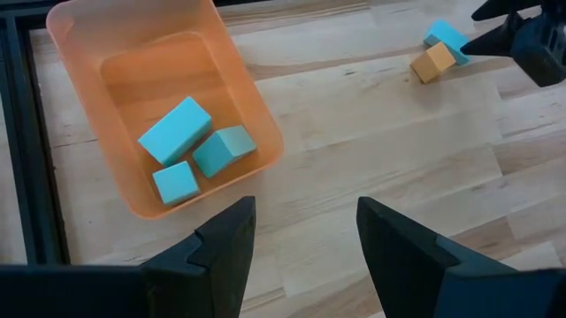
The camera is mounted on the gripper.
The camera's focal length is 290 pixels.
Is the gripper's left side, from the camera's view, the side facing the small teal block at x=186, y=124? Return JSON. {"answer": "yes"}
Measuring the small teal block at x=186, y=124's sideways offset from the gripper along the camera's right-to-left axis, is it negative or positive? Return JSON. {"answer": "positive"}
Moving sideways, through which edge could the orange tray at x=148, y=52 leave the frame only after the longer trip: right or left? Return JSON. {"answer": "right"}
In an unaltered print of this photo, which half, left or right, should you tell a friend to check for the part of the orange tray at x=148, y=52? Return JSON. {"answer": "left"}
